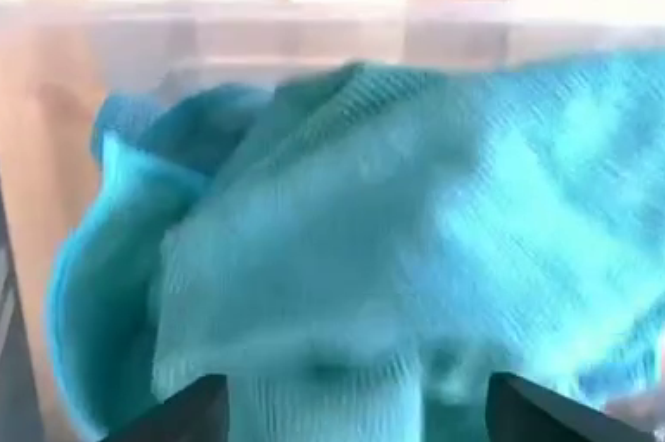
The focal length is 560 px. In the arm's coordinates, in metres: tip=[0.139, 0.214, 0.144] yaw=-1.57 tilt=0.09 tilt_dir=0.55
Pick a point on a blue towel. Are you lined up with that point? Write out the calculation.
Blue towel: at (368, 237)
Where the gripper would land: (363, 357)
Error right in the picture ≈ 0.001 m
Error up in the picture ≈ 0.025 m
Picture right, in the arm's axes = (cos(yaw), sin(yaw)) = (cos(-1.57), sin(-1.57)) = (0.001, -1.000)
Picture up, in the arm's axes = (-sin(yaw), cos(yaw)) = (1.000, 0.001)
Move = error right * picture right + error up * picture up = 0.001 * (0.001, -1.000) + 0.025 * (1.000, 0.001) = (0.025, -0.001) m
Target = tip + move = (0.139, 0.214) + (0.025, -0.001) = (0.164, 0.213) m
Length of the move = sqrt(0.025^2 + (-0.001)^2) = 0.025 m
Lined up (within 0.02 m)? 0.025 >= 0.02, so no
